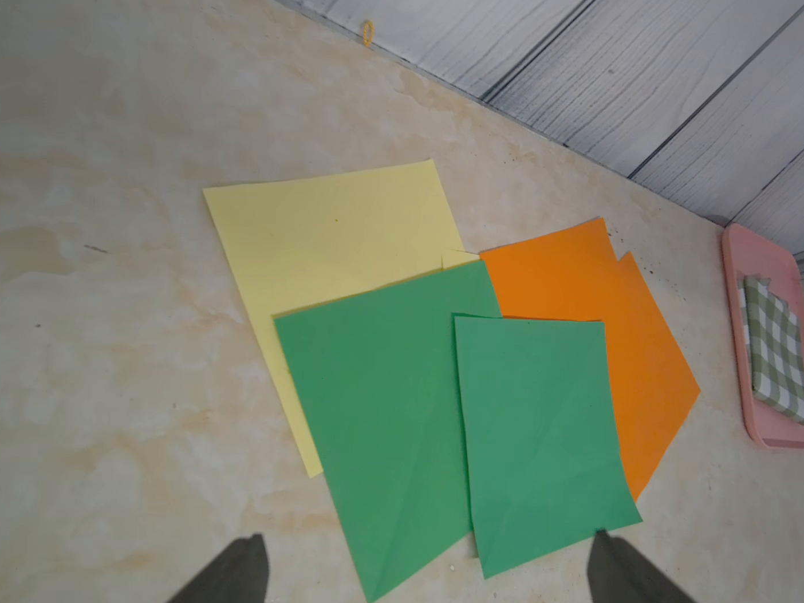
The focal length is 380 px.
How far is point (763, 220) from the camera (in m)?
0.595
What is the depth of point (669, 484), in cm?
41.3
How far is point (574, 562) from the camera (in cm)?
33.4
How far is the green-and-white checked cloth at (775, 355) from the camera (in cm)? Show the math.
Real span: about 18.8 cm
Edges: (765, 279), (783, 413)
Apparent span = sqrt((783 - 765)^2 + (413 - 279)^2) = 135 px
Depth = focal length * real span / apparent span = 380 * 18.8 / 135 = 52.9 cm
